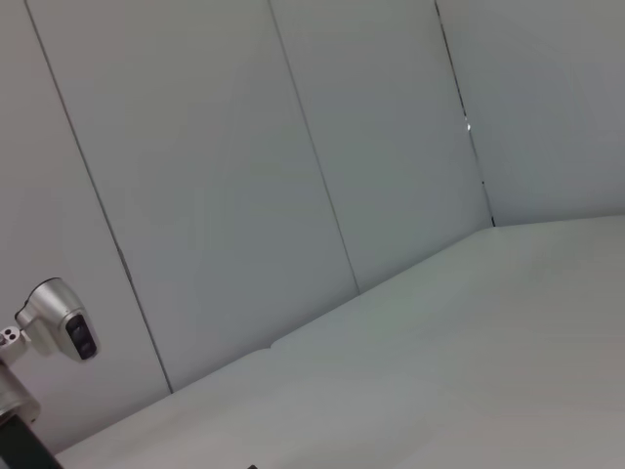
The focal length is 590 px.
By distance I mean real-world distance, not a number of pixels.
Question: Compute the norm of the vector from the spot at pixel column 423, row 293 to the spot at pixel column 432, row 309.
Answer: About 9.3 cm.

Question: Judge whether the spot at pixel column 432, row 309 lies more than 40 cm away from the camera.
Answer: yes

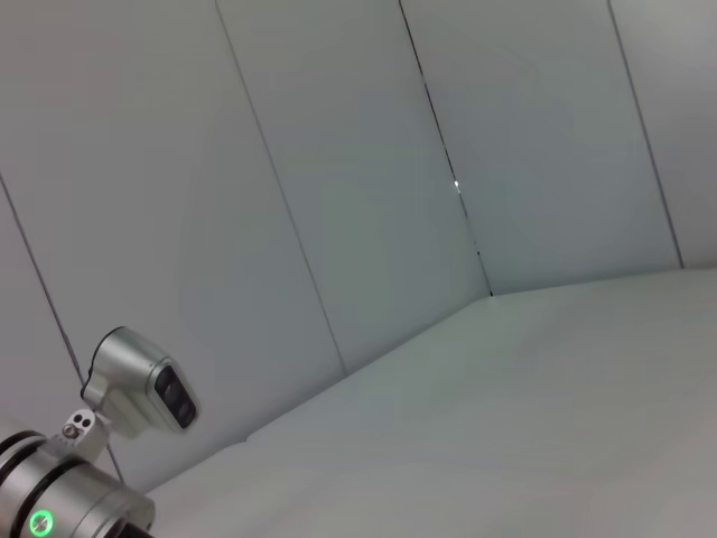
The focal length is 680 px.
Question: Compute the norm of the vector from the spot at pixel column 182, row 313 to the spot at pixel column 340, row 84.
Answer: About 48.0 cm.

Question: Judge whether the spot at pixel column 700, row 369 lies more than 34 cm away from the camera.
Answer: yes

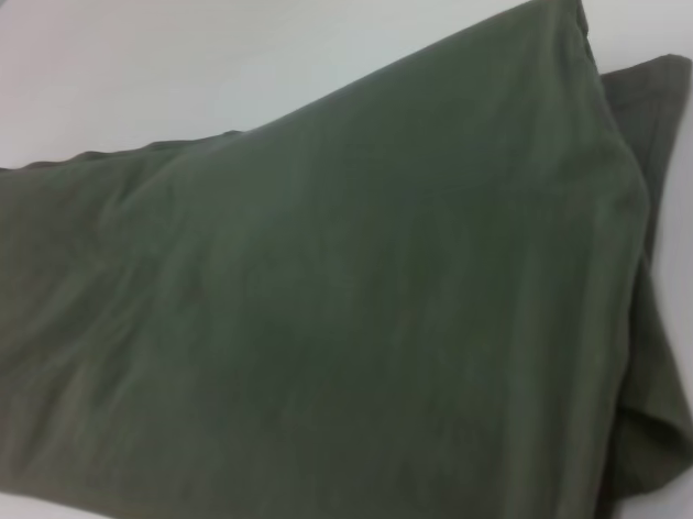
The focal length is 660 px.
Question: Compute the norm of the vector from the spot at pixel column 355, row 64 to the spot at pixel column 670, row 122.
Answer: About 20.3 cm.

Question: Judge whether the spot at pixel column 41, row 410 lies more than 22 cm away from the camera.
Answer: yes

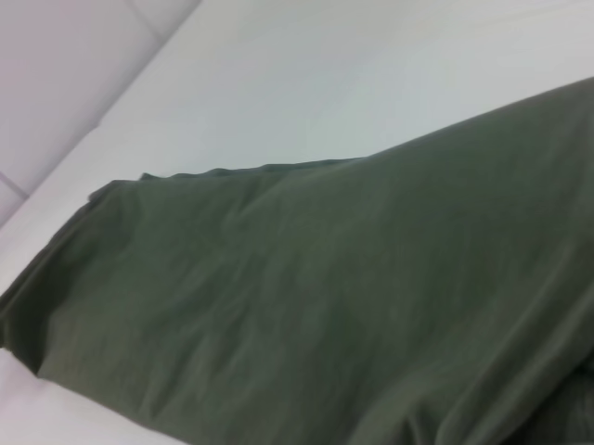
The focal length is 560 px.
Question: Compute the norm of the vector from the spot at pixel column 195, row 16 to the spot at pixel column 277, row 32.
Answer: About 40.8 cm.

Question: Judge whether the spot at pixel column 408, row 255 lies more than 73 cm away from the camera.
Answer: no

